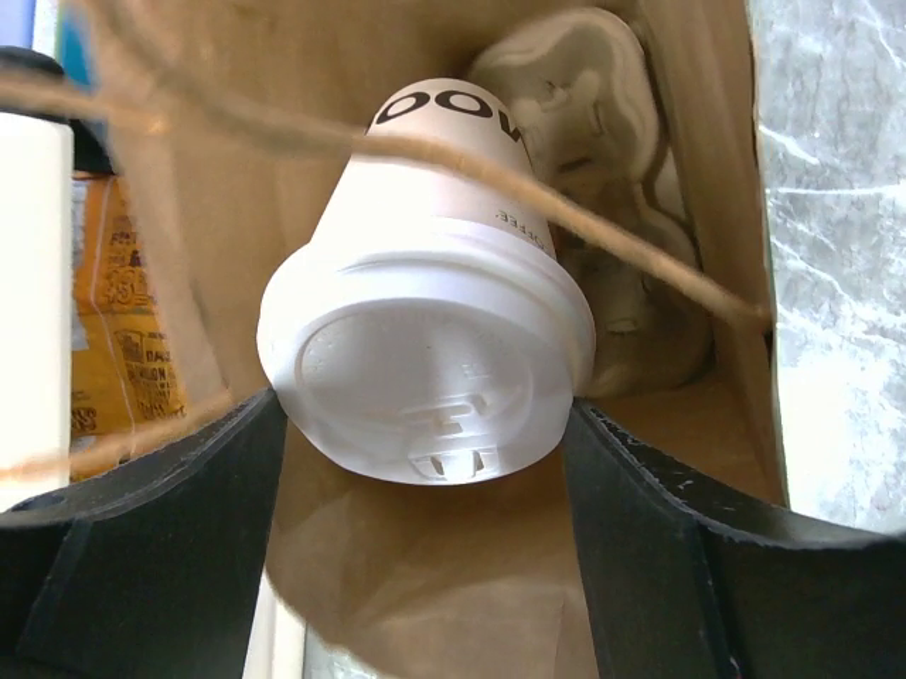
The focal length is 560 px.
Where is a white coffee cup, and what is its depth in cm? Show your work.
Location: (426, 331)
Edge pixels: (281, 266), (571, 399)
Span in the image = sqrt((571 - 281)^2 + (399 - 266)^2) = 319 px
Real span ≈ 7.7 cm
Depth = focal length * real span / span in the image = 560 * 7.7 / 319 = 13.5 cm
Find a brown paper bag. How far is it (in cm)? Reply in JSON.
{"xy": [435, 565], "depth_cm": 15.9}
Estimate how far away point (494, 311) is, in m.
0.120
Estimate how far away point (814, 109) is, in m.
0.318
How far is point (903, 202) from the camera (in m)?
0.307
